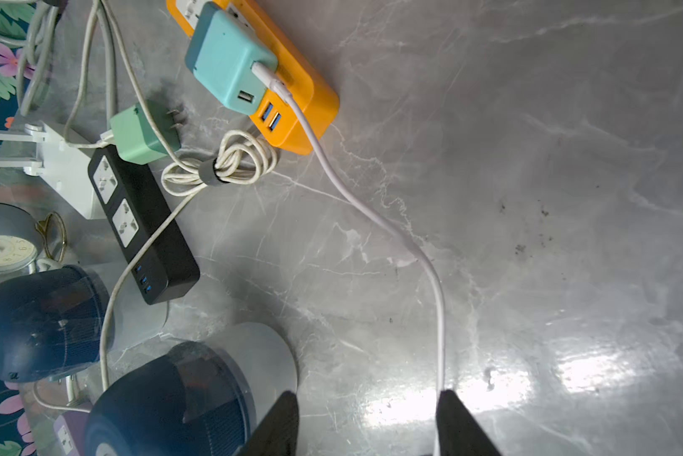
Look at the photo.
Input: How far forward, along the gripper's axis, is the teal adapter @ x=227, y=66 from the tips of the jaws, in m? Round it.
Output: approx. 0.13 m
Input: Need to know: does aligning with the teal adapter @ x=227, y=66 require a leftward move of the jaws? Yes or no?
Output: yes
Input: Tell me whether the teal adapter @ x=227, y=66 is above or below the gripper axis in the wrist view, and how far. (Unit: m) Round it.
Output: 0.10 m up
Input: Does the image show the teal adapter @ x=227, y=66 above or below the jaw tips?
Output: above
